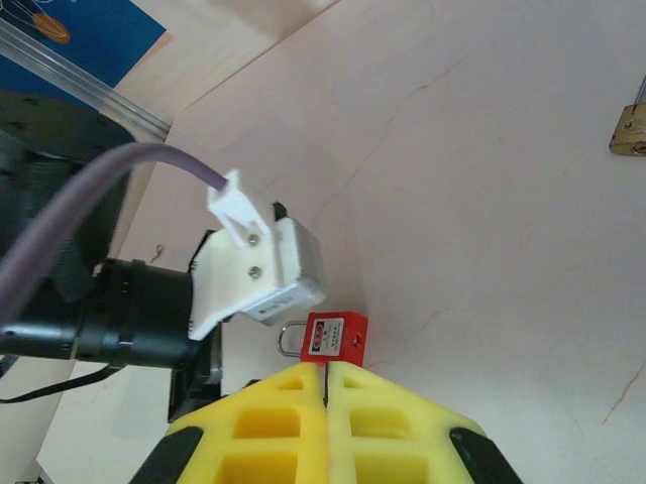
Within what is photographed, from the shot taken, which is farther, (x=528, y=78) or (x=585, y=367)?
(x=528, y=78)

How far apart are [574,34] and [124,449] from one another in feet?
1.959

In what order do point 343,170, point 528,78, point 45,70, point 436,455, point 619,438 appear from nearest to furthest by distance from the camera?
point 436,455 < point 619,438 < point 528,78 < point 343,170 < point 45,70

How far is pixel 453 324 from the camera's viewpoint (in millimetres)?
249

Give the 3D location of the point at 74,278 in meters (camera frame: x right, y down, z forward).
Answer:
(-0.112, 0.017, 0.178)

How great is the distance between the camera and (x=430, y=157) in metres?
0.317

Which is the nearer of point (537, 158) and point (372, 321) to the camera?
point (537, 158)

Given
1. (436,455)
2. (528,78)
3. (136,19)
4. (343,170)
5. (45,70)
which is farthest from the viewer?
(45,70)

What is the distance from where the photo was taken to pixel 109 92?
0.831 meters

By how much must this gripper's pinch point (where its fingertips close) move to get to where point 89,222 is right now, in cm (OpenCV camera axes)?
(-9.8, -4.2, 7.0)

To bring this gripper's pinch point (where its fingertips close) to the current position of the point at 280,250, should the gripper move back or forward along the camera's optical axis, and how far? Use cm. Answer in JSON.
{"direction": "forward", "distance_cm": 9.2}

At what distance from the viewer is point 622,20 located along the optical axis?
25.1 cm

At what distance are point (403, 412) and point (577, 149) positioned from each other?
0.235 meters

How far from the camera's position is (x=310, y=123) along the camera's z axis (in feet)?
1.536

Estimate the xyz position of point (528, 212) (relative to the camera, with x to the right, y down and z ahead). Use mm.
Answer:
(128, -18, 244)

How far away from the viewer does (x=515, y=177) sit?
0.851ft

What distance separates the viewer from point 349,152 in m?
0.393

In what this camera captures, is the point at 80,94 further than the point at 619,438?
Yes

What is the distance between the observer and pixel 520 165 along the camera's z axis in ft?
0.852

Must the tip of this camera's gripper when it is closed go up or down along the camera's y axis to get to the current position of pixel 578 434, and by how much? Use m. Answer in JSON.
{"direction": "down", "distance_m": 0.057}

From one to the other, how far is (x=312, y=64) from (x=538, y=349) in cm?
44.9

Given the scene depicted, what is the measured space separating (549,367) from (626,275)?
0.060 meters

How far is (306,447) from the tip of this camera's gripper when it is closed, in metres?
0.036

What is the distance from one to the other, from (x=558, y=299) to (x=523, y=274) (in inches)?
0.95

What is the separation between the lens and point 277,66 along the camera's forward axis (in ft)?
1.982

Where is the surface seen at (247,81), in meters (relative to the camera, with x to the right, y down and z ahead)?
(-0.123, -0.270, 0.664)

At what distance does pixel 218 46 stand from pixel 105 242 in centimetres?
60.5
